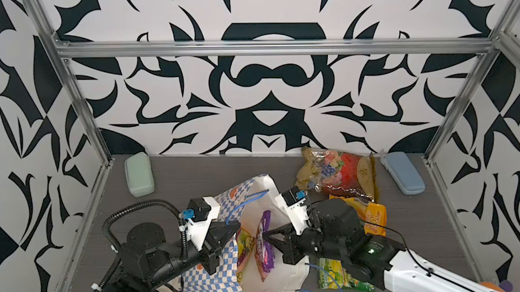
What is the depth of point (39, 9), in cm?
86.6
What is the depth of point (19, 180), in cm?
83.6
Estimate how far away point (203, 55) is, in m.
0.987
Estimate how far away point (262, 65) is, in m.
1.021
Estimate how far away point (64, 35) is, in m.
0.944
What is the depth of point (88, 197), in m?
1.193
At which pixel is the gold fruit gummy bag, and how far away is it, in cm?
(319, 170), 114.2 cm
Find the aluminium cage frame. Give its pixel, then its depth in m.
(489, 46), 0.938 m
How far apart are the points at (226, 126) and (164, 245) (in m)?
0.741
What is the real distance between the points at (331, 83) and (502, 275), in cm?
72.1
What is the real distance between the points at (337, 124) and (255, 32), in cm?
41.5
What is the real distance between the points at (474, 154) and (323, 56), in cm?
54.8
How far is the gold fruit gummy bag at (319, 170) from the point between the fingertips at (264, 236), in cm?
45.7
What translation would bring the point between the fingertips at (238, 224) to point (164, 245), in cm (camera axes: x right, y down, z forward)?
-10.6, 1.6, -16.2
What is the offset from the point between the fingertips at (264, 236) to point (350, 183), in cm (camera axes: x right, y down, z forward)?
27.7, -12.4, 30.9
